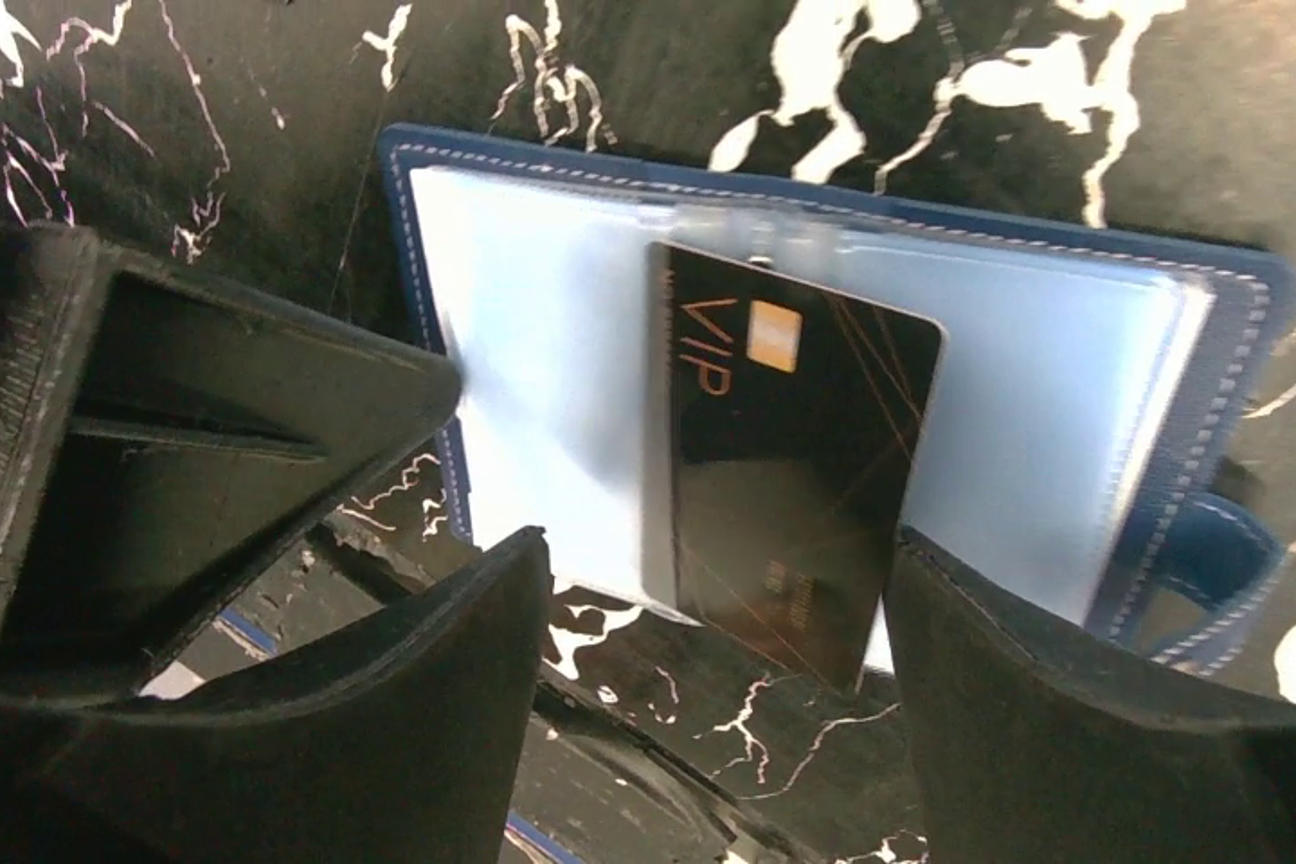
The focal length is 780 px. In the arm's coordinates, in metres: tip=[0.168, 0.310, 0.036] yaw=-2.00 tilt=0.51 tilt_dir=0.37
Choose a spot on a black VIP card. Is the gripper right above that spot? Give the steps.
Black VIP card: pixel (800, 360)
Going straight down, the gripper lands at: (735, 508)
Offset right in the picture: about 0.011 m
Offset up in the picture: about 0.034 m
Picture right, in the arm's axes = (cos(yaw), sin(yaw)) = (cos(-2.00), sin(-2.00)) = (-0.416, -0.909)
Picture up, in the arm's axes = (-sin(yaw), cos(yaw)) = (0.909, -0.416)
Move = offset right * picture right + offset up * picture up = 0.011 * (-0.416, -0.909) + 0.034 * (0.909, -0.416) = (0.026, -0.024) m
New position = tip + move = (0.168, 0.310) + (0.026, -0.024) = (0.194, 0.286) m
Distance to move = sqrt(0.026^2 + (-0.024)^2) = 0.035 m
Lined up (within 0.02 m)? 0.035 >= 0.02, so no
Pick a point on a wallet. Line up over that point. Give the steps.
Wallet: pixel (1113, 324)
Going straight down, the gripper lands at: (735, 508)
Offset right in the picture: about 0.060 m
Offset up in the picture: about 0.046 m
Picture right, in the arm's axes = (cos(yaw), sin(yaw)) = (cos(-2.00), sin(-2.00)) = (-0.416, -0.909)
Picture up, in the arm's axes = (-sin(yaw), cos(yaw)) = (0.909, -0.416)
Move = offset right * picture right + offset up * picture up = 0.060 * (-0.416, -0.909) + 0.046 * (0.909, -0.416) = (0.017, -0.074) m
New position = tip + move = (0.168, 0.310) + (0.017, -0.074) = (0.185, 0.236) m
Distance to move = sqrt(0.017^2 + (-0.074)^2) = 0.076 m
Lined up already (within 0.02 m)? 0.076 >= 0.02, so no
